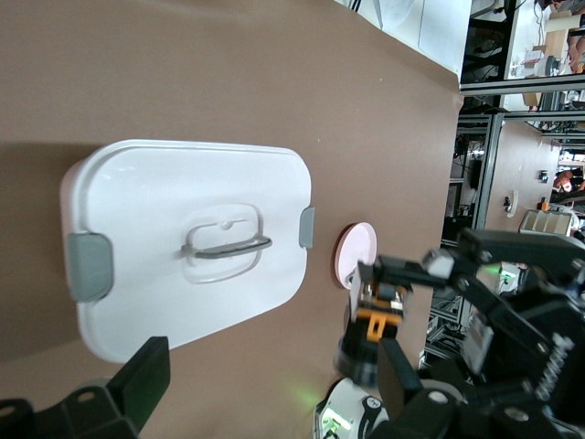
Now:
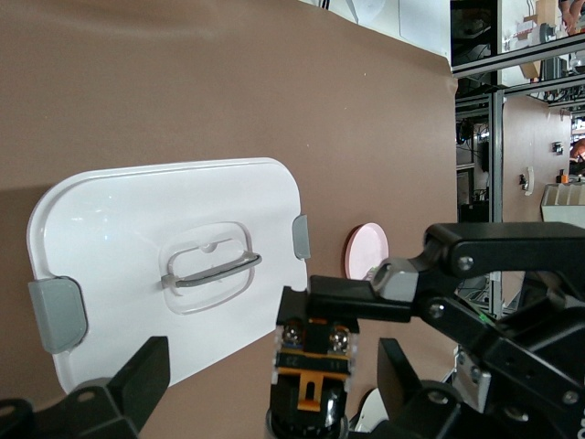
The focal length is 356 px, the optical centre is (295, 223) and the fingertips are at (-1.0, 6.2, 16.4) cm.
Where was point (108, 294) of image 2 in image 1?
[134, 255]
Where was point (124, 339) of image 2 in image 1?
[143, 299]
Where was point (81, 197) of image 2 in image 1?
[123, 163]
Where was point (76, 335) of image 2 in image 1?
[102, 289]
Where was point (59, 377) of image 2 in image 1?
[81, 326]
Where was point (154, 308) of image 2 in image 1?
[172, 274]
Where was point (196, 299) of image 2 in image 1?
[207, 271]
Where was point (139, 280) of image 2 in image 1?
[162, 246]
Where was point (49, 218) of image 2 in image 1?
[94, 178]
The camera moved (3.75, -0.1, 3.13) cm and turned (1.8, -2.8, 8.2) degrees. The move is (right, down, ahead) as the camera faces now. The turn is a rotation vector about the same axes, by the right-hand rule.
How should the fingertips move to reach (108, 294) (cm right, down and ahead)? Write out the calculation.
Same point in image 1: (134, 255)
Lens distortion: small
With the camera's turn undone = (134, 255) rotated by (-1.8, 2.8, -8.2) degrees = (161, 287)
Disparity in x = 161 - 108 = 53 px
Pixels from centre = 161 - 295 = -134 px
Depth = (focal length · move right - pixels from centre · move ahead) / disparity = (356 · 3.75 - (-134) · 3.13) / 53 = (1335 - (-419.42)) / 53 = 1754.42 / 53 = 33.1 cm
Right of the camera ≈ -17.5 cm
Down from the camera ≈ 6.7 cm
Offset = (right, down, depth) - fingertips = (-17.5, 6.7, 33.1) - (-1.0, 6.2, 16.4) = (-16.5, 0.5, 16.7) cm
Between the fingers? no
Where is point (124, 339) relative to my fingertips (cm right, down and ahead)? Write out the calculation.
Same point in image 1: (143, 299)
Lens distortion: small
With the camera's turn undone = (143, 299) rotated by (-1.8, 2.8, -8.2) degrees = (175, 329)
Disparity in x = 175 - 124 = 51 px
Pixels from centre = 175 - 295 = -120 px
Depth = (focal length · move right - pixels from centre · move ahead) / disparity = (356 · 3.75 - (-120) · 3.13) / 51 = (1335 - (-375.6)) / 51 = 1710.6 / 51 = 33.5 cm
Right of the camera ≈ -16.2 cm
Down from the camera ≈ 11.0 cm
Offset = (right, down, depth) - fingertips = (-16.2, 11.0, 33.5) - (-1.0, 6.2, 16.4) = (-15.2, 4.8, 17.1) cm
Between the fingers? no
